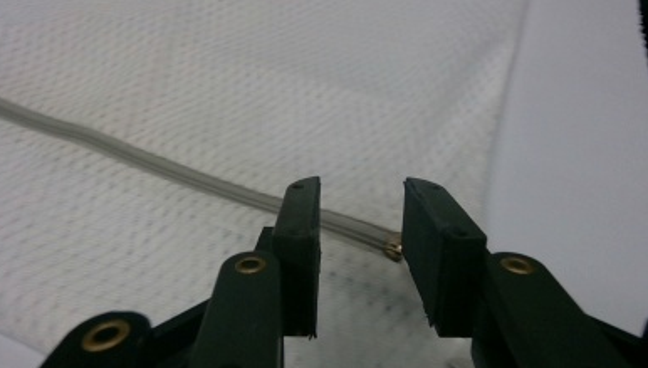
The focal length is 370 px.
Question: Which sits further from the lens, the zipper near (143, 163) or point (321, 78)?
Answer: Point (321, 78)

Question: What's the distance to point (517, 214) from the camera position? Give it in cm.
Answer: 16.6 cm

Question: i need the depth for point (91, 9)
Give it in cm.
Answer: 24.6 cm

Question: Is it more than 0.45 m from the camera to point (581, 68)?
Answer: No

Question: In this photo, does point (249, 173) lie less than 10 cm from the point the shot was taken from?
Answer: No

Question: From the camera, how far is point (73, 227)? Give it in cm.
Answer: 15.9 cm

